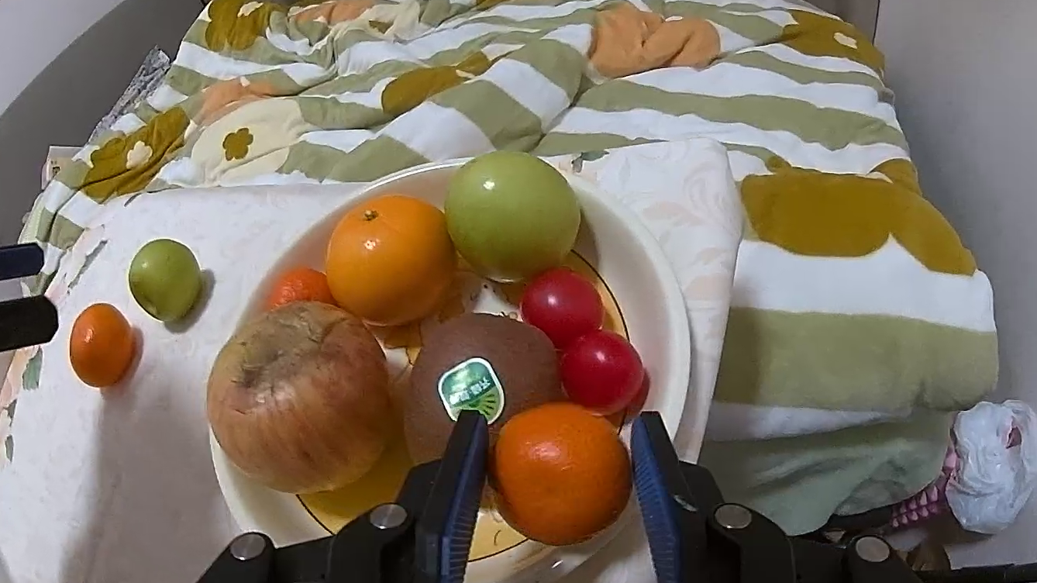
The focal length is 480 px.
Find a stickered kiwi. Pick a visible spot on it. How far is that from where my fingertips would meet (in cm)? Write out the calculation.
Where the fingertips would meet: at (560, 438), depth ≈ 12.9 cm
Stickered kiwi: at (478, 367), depth ≈ 14.3 cm
Ahead = object depth − fingertip depth = 14.3 − 12.9 = 1.4 cm
Right of the fingertips ≈ -2.5 cm
Down from the fingertips ≈ -1.8 cm
Straight-line distance = √(ahead² + right² + down²) = √(1.4² + (-2.5)² + (-1.8)²) = 3.4 cm
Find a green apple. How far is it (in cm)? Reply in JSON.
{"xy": [513, 216], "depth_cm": 17.2}
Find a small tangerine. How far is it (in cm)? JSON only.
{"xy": [300, 288], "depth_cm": 18.6}
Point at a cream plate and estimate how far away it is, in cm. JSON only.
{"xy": [656, 274], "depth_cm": 17.1}
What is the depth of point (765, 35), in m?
0.66
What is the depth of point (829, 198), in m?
0.35
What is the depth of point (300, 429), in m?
0.12
